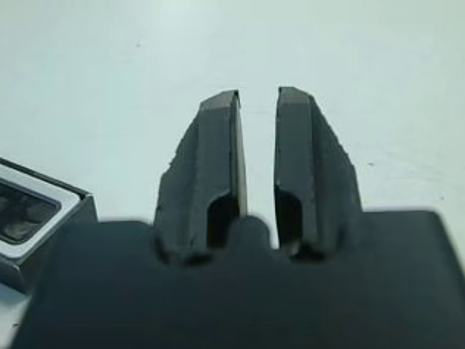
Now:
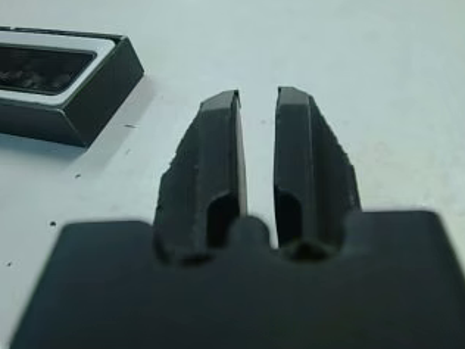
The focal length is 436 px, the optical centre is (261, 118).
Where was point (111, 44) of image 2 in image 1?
[75, 199]
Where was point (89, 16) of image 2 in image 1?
[60, 142]
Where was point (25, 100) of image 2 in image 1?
out of view
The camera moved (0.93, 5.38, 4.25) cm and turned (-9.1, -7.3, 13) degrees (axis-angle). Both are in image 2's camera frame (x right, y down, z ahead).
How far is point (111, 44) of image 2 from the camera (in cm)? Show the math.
In image 1: (75, 199)
Lens distortion: small
Without the rotation = (75, 199) rotated by (9.1, 7.3, -13) degrees = (154, 158)
Disparity in y = 158 - 44 = 114 px
Pixels from centre = 158 - 118 = 40 px
Depth = (focal length * move down - pixels from centre * move ahead) / disparity = (436 * 5.38 - 40 * 4.25) / 114 = (2345.68 - 170) / 114 = 2175.68 / 114 = 19.1 cm
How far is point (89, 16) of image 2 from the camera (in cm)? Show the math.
In image 1: (60, 142)
Lens distortion: small
Without the rotation = (60, 142) rotated by (9.1, 7.3, -13) degrees = (126, 110)
Disparity in y = 110 - 16 = 94 px
Pixels from centre = 110 - 118 = -8 px
Depth = (focal length * move down - pixels from centre * move ahead) / disparity = (436 * 5.38 - (-8) * 4.25) / 94 = (2345.68 - (-34)) / 94 = 2379.68 / 94 = 25.3 cm
